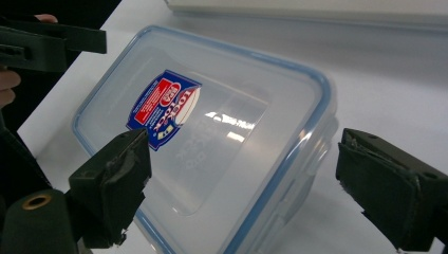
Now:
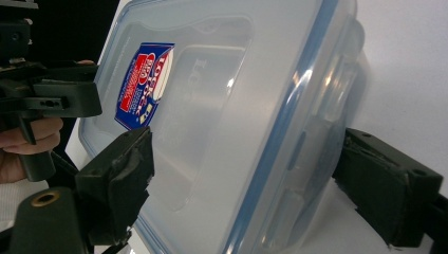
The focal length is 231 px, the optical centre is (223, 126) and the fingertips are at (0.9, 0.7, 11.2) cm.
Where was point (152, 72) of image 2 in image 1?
[176, 99]
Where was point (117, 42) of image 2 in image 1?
[135, 56]
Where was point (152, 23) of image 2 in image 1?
[179, 57]
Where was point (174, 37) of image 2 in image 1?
[202, 78]
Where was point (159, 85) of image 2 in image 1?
[182, 112]
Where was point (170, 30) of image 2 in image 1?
[198, 70]
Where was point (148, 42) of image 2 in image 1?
[174, 72]
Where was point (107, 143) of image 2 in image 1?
[104, 144]
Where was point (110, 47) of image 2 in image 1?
[124, 56]
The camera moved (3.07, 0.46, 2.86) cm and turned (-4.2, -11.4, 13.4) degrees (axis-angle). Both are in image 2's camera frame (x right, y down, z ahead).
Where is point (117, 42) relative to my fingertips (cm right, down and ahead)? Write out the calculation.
Same point in image 1: (135, 56)
Lens distortion: small
Without the rotation = (135, 56) rotated by (4.2, 11.4, -13.4) degrees = (168, 58)
Parallax in x = 168 - 117 = 51 px
Pixels from centre = 168 - 223 = -55 px
Depth = (focal length × move right - pixels from centre × move ahead) / parallax = (231 × 3.07 - (-55) × 2.86) / 51 = (709.17 - (-157.3)) / 51 = 866.47 / 51 = 17.0 cm
Right of the camera = (x - centre x) × depth / focal length = (117 - 223) × 17.0 / 231 = -7.8 cm
Down from the camera = (y - centre y) × depth / focal length = (42 - 126) × 17.0 / 231 = -6.2 cm
From the fingertips = (right, down, depth) - fingertips = (-7.8, -6.2, 17.0) - (0.9, 0.7, 11.2) = (-8.7, -6.9, 5.8) cm
Would the fingertips close on that exact spot? no
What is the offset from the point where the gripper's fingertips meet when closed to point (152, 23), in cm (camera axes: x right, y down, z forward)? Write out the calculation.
Same point in image 1: (179, 57)
Lens distortion: small
Without the rotation = (179, 57) rotated by (4.2, 11.4, -13.4) degrees = (208, 47)
Parallax in x = 208 - 152 = 56 px
Pixels from centre = 208 - 223 = -15 px
Depth = (focal length × move right - pixels from centre × move ahead) / parallax = (231 × 3.07 - (-15) × 2.86) / 56 = (709.17 - (-42.9)) / 56 = 752.07 / 56 = 13.4 cm
Right of the camera = (x - centre x) × depth / focal length = (152 - 223) × 13.4 / 231 = -4.1 cm
Down from the camera = (y - centre y) × depth / focal length = (23 - 126) × 13.4 / 231 = -6.0 cm
From the fingertips = (right, down, depth) - fingertips = (-4.1, -6.0, 13.4) - (0.9, 0.7, 11.2) = (-5.0, -6.7, 2.2) cm
Would the fingertips close on that exact spot? no
